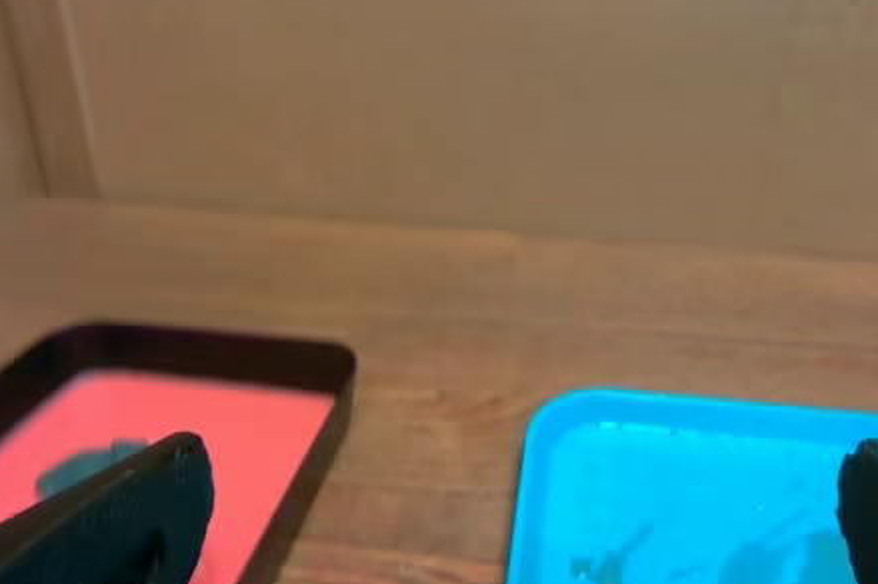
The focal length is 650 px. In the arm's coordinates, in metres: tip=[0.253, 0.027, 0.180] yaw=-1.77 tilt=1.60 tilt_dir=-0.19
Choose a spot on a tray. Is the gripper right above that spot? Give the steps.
Tray: pixel (679, 489)
Where the gripper would land: below the picture
Gap right in the picture ≈ 0.092 m
Gap up in the picture ≈ 0.184 m
Picture right, in the arm's axes = (cos(yaw), sin(yaw)) = (cos(-1.77), sin(-1.77)) = (-0.198, -0.980)
Picture up, in the arm's axes = (-sin(yaw), cos(yaw)) = (0.980, -0.198)
Move = gap right * picture right + gap up * picture up = 0.092 * (-0.198, -0.980) + 0.184 * (0.980, -0.198) = (0.162, -0.127) m
Goal = tip + move = (0.253, 0.027) + (0.162, -0.127) = (0.415, -0.100) m
Length of the move = sqrt(0.162^2 + (-0.127)^2) = 0.206 m
Lined up (within 0.02 m)? 0.206 >= 0.02, so no
